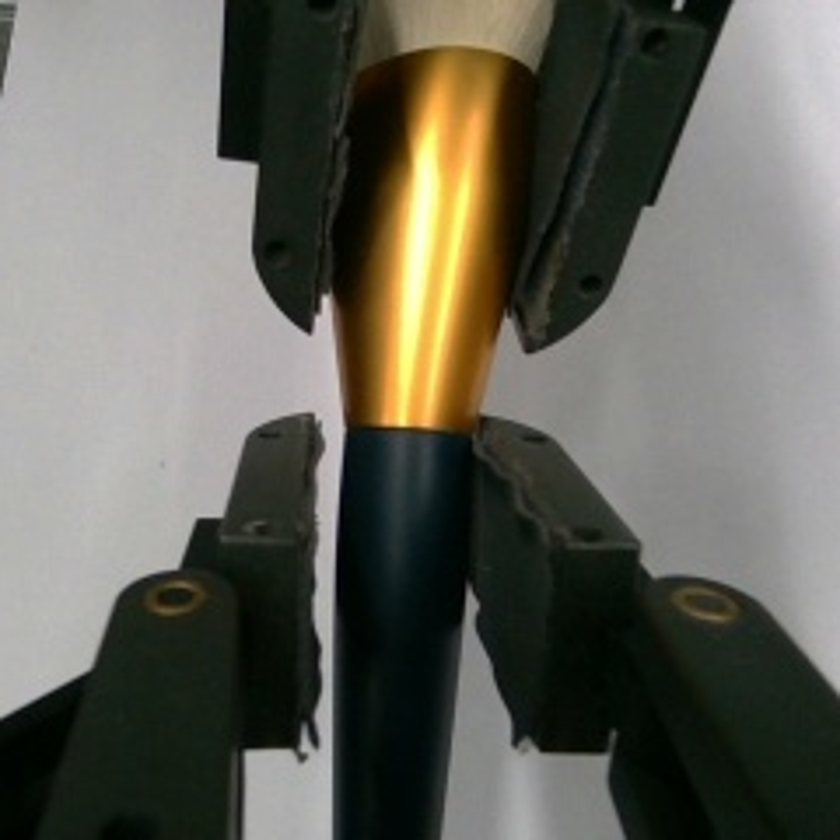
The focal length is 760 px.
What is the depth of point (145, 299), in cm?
17.3
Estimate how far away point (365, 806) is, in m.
0.079
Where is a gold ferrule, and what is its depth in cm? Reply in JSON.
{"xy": [446, 99], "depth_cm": 7.8}
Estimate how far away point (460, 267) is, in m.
0.080
